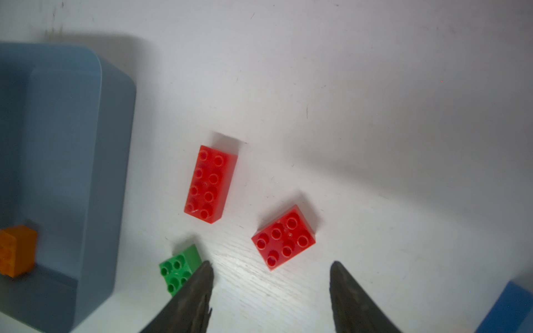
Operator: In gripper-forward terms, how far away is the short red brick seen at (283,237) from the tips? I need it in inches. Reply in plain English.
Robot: Measured along the approach axis, the fingertips are short of the short red brick seen at (283,237) by 2.2 inches.
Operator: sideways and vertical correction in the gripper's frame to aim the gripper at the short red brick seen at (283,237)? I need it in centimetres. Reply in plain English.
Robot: The in-plane displacement from the gripper axis to the short red brick seen at (283,237) amounts to 1.2 centimetres right and 3.6 centimetres down.
